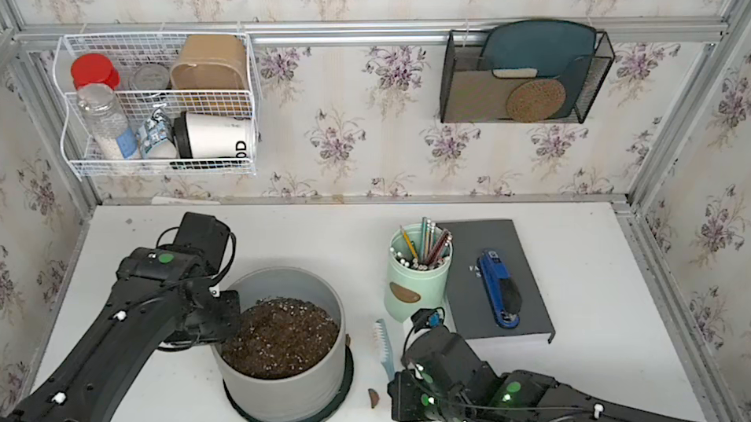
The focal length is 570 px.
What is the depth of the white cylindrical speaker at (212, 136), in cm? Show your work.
Endpoints: (171, 136), (252, 136)
Physical size ~ 12.9 cm
Size in pixels = 252 - 171 = 81 px
Distance from the camera = focal length * physical size / size in pixels = 570 * 12.9 / 81 = 90.8 cm
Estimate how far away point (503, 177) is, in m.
1.24
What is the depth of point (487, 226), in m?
1.15
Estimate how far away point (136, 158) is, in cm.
95.9
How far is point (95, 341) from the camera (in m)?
0.51
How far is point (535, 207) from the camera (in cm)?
124.2
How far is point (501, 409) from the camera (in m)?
0.61
